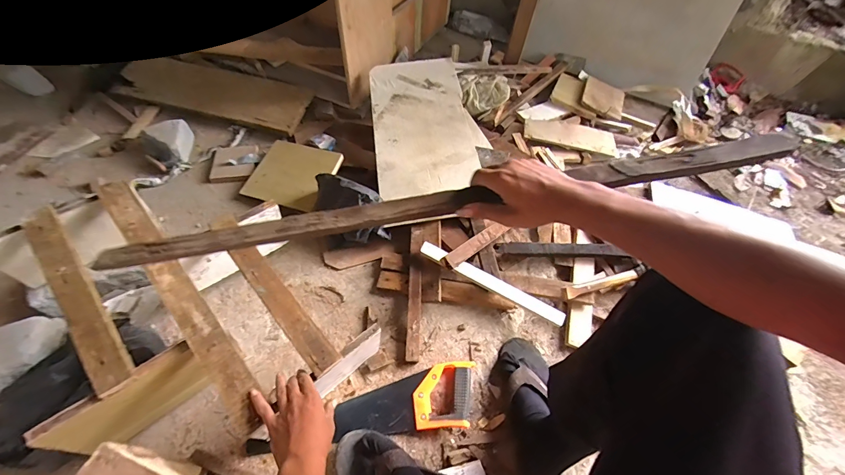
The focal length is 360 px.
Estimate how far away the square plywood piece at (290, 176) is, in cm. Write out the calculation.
Edge pixels: (239, 192), (343, 156)
True size ≈ 30.0 cm
Size in pixels = √((343 − 239)² + (192 − 156)²) = 110 px
Depth = focal length × true size / size in pixels = 360 × 30.0 / 110 = 98.2 cm
